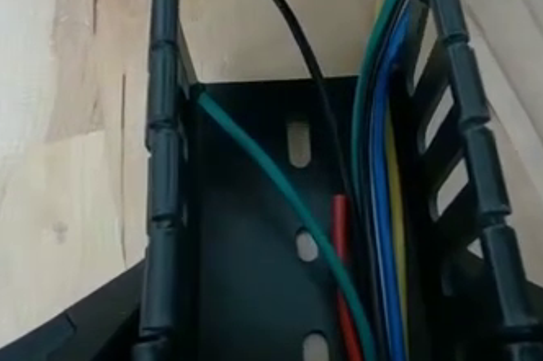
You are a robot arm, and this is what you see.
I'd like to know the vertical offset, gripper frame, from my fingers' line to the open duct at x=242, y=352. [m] Measured in the wrist cam image, the open duct at x=242, y=352's vertical distance from the end effector's aim line is 0.011 metres down.
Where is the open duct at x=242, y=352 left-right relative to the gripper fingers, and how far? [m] The horizontal offset in the image from the tool tip to the open duct at x=242, y=352 is 0.014 metres left.
